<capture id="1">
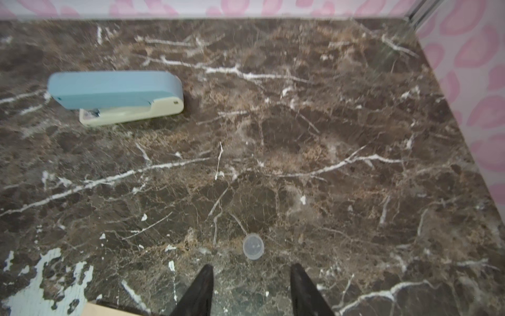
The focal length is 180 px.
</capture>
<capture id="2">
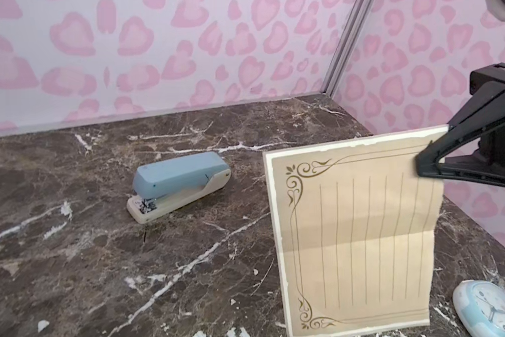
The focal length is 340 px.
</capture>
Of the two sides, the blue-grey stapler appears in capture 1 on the left.
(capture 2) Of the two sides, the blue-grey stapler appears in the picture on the left.
